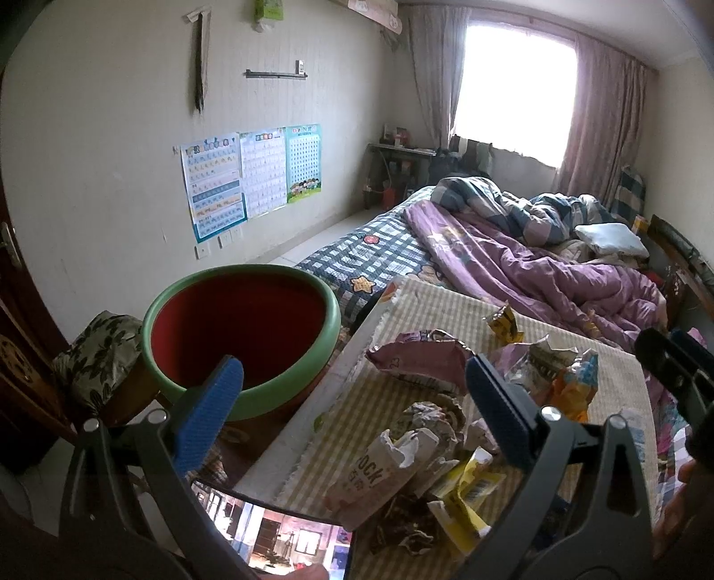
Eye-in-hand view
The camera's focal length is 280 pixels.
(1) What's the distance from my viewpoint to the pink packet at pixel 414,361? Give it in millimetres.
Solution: around 274 millimetres
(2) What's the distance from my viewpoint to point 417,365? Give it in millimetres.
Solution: around 272 millimetres
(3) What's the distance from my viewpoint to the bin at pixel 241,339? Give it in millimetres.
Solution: around 412 millimetres
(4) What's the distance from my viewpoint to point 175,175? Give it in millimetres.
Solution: around 1091 millimetres
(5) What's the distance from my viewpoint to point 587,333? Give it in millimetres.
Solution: around 751 millimetres
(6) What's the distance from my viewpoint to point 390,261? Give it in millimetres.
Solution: around 1137 millimetres
